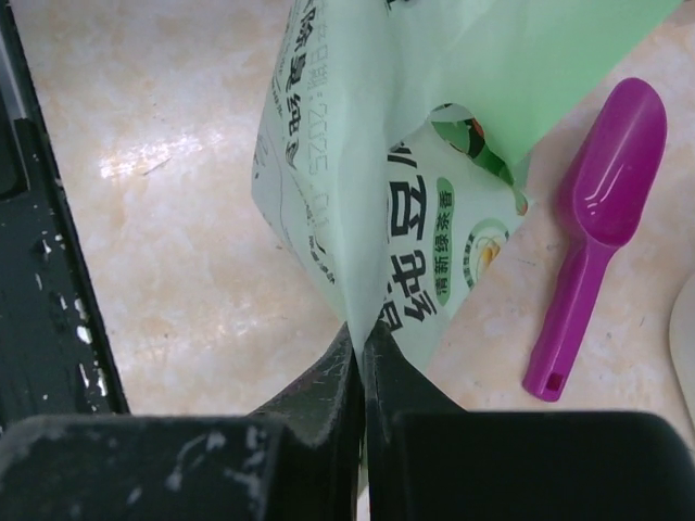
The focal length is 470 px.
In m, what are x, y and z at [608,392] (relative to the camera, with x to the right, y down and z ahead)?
(0.193, 0.097, 0.331)

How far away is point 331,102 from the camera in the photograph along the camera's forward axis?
0.438 feet

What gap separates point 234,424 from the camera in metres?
0.034

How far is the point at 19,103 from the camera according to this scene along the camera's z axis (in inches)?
12.55

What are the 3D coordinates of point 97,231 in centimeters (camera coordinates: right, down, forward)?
(-16.1, -1.9, 31.4)

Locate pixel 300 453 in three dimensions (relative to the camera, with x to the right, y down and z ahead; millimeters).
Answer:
(-4, 18, 43)

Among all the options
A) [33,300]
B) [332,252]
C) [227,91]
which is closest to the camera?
[332,252]

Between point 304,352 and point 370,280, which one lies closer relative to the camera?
point 370,280

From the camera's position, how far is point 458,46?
0.174 m

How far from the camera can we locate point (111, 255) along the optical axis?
0.312m

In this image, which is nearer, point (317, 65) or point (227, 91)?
point (317, 65)

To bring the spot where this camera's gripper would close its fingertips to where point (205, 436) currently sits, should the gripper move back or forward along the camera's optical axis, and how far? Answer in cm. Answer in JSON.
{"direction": "back", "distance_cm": 11.5}

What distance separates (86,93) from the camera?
1.066ft

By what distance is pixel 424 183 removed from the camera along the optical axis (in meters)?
0.191

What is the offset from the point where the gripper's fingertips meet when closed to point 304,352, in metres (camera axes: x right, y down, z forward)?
(-0.034, 0.040, 0.167)

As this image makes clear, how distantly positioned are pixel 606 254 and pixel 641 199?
52 millimetres

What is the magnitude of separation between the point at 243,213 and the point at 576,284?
229mm

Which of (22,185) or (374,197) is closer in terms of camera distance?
(374,197)

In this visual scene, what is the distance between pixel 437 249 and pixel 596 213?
0.191m

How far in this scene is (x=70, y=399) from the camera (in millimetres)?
297

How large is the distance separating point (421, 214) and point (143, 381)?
0.713 ft

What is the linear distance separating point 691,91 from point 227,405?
0.440 meters

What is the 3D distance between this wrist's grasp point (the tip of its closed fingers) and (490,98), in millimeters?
104

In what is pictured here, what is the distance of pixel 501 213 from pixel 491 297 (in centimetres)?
11.7

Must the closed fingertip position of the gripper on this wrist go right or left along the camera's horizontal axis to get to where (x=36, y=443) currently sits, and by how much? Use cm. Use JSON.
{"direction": "left", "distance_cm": 2.8}

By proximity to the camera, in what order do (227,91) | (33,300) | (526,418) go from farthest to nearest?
(227,91)
(33,300)
(526,418)

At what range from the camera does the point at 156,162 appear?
0.323 m
